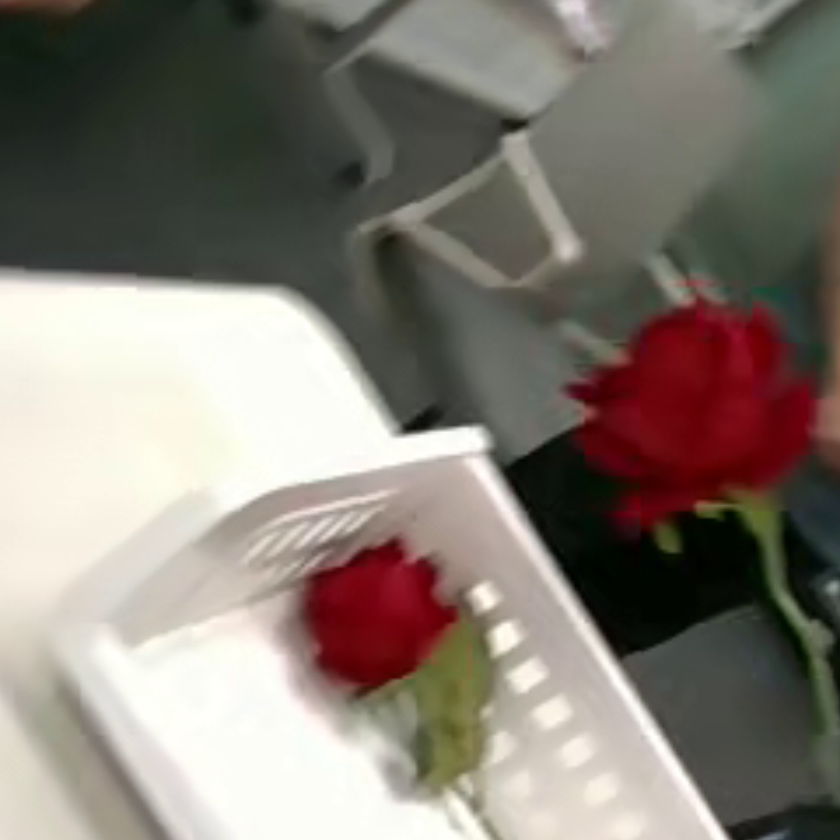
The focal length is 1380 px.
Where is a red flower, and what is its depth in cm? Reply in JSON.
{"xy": [372, 617], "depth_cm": 68.5}
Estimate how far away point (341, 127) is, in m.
3.647
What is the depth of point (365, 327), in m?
3.074
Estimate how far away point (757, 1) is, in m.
4.742
